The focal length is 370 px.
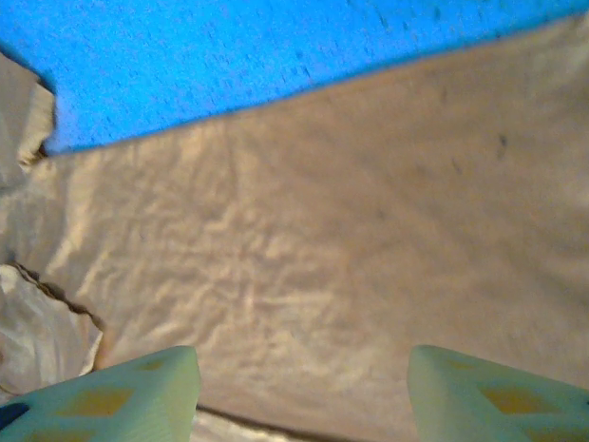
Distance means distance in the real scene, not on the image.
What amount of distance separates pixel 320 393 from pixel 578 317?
150mm

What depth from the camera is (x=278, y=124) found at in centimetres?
21.8

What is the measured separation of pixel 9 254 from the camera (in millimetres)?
402

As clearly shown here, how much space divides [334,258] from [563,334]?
4.55 inches

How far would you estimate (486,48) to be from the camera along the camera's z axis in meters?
0.163

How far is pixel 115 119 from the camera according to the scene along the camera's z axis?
0.284 meters

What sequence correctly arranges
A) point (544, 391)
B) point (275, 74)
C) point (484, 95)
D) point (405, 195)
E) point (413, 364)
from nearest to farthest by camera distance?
1. point (544, 391)
2. point (413, 364)
3. point (484, 95)
4. point (405, 195)
5. point (275, 74)

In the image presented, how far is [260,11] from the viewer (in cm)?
21.1

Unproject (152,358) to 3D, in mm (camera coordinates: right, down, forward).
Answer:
(-32, 31, 83)

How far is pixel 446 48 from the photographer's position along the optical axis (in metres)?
0.171

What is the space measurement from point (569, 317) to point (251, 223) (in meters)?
0.175

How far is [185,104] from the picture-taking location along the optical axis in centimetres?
24.9

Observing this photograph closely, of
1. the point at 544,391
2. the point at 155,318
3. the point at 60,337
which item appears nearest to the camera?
the point at 544,391

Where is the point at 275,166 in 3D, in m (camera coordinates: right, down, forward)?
(-0.011, -0.032, 0.224)

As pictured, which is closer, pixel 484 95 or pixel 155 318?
pixel 484 95

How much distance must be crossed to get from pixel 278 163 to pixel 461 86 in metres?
0.105

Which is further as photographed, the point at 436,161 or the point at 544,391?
the point at 436,161

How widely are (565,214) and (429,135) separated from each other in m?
0.068

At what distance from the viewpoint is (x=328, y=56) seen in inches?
7.77

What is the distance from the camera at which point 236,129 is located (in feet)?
0.766

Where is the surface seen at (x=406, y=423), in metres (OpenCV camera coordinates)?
(0.065, 0.118, 0.213)

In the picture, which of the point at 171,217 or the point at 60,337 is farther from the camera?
the point at 60,337

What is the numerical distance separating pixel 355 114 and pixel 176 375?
15.8 centimetres
